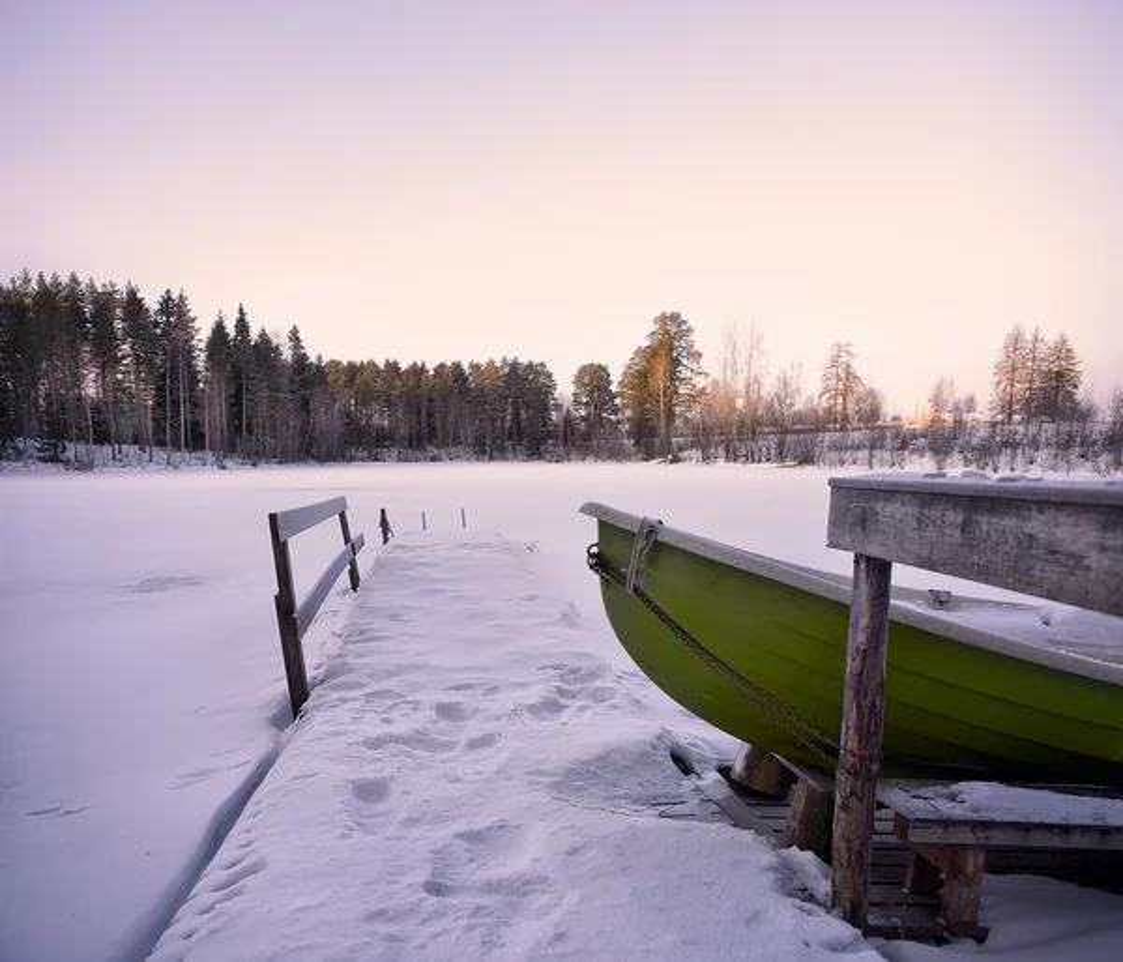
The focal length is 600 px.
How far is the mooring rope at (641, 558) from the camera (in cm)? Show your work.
Endpoints: (654, 517), (627, 591)
Physical size: about 35.6 cm
Size in pixels = sqrt((654 - 627)^2 + (591 - 517)^2) = 79 px
Depth = focal length * physical size / size in pixels = 600 * 35.6 / 79 = 270.4 cm
